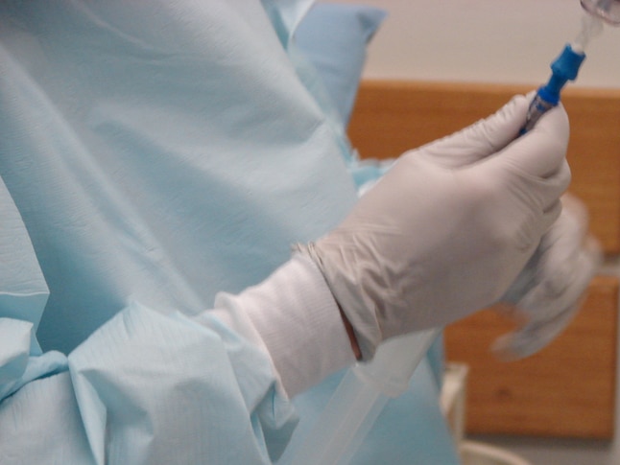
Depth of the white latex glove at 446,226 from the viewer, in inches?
26.1 inches.

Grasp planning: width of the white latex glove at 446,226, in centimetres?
8.9 centimetres.

